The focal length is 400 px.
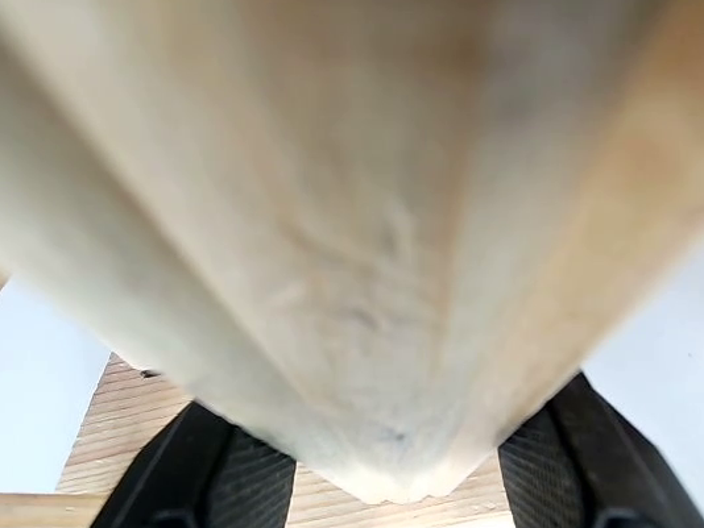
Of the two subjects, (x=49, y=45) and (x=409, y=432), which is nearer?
(x=49, y=45)

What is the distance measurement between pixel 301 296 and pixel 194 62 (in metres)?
0.025

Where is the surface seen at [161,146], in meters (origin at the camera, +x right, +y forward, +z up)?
(-0.019, 0.043, 0.011)

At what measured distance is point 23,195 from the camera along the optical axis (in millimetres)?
48

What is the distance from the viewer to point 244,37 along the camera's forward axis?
0.037m

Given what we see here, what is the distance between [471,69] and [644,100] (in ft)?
0.054

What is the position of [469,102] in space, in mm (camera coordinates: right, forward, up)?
(11, 37, 14)

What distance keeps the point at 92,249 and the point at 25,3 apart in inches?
0.94

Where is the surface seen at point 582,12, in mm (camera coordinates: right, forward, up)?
(19, 33, 20)

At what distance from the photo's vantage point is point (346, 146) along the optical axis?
40 millimetres

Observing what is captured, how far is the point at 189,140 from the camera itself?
42 mm

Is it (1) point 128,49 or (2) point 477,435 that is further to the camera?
(2) point 477,435

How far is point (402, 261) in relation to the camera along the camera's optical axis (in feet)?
0.145

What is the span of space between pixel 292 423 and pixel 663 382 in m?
0.187

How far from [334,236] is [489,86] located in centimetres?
2.1

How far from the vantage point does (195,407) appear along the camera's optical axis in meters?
0.067

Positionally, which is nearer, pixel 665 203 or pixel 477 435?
pixel 665 203

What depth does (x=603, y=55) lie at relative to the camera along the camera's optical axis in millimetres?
35

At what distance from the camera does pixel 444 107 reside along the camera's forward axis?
1.47 inches

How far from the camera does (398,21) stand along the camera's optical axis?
0.114 feet
